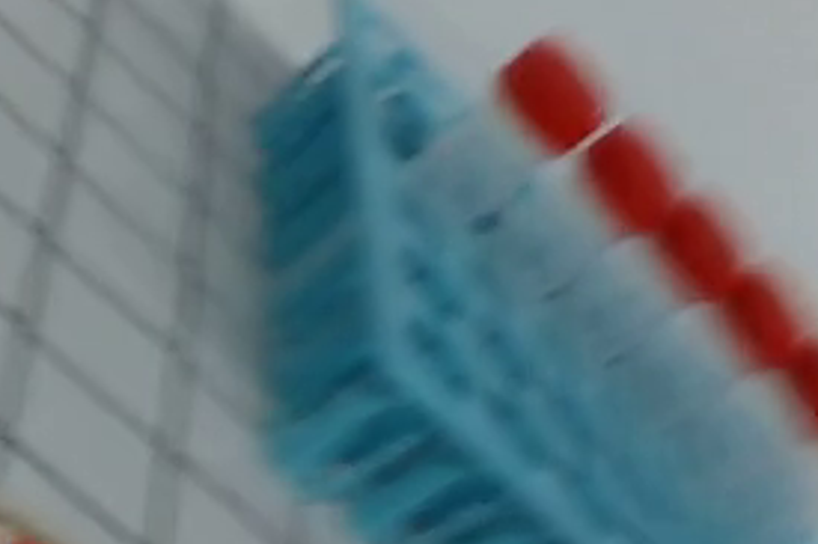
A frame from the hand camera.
Check this for me: is the red cap @ (x=557, y=99) wider than 60 mm? Write 1 for yes and 0 for no. 0
Tell me which way the red cap @ (x=557, y=99) should move sideways to be centred in the frame. Left.
